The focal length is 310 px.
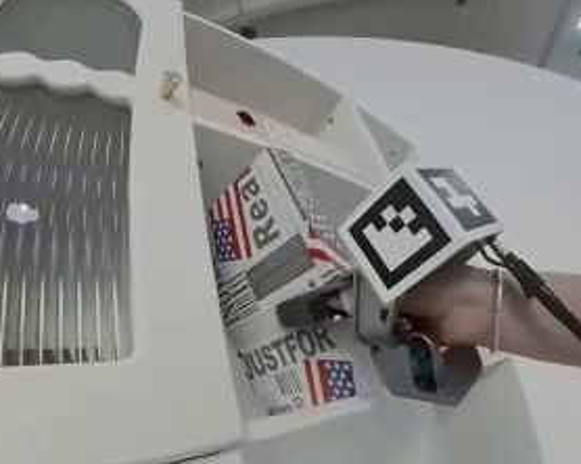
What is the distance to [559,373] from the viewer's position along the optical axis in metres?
0.53

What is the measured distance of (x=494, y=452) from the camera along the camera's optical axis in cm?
54.6

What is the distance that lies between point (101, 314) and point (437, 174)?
0.23 meters

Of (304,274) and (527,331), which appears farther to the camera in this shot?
(304,274)

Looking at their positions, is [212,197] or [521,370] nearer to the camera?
[212,197]

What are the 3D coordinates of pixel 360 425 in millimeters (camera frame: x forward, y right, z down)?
(665, 178, 467)

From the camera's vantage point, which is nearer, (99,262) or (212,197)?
(99,262)

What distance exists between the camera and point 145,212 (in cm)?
22.3

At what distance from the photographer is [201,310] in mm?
202

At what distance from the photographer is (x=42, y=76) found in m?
0.24

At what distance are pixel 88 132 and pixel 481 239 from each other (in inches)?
12.13

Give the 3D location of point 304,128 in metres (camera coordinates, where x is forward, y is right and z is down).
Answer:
(0.780, 0.032, -0.250)

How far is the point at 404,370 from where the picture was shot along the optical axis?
20.9cm

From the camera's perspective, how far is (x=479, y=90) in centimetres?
98.2

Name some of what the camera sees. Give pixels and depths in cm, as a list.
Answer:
- book [268, 291]: 33.2 cm

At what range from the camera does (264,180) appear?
0.33 meters

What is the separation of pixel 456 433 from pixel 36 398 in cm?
86.1

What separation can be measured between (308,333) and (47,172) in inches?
10.42
